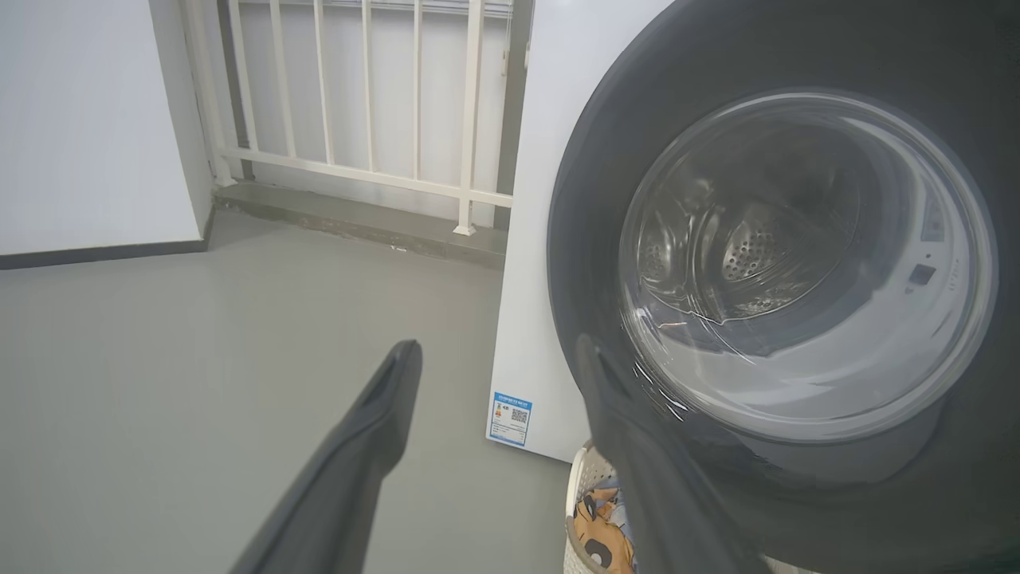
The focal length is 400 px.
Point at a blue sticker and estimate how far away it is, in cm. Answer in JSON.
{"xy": [511, 418], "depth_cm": 65.7}
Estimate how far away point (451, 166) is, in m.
1.384
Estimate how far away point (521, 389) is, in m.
0.625
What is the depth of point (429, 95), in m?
1.294
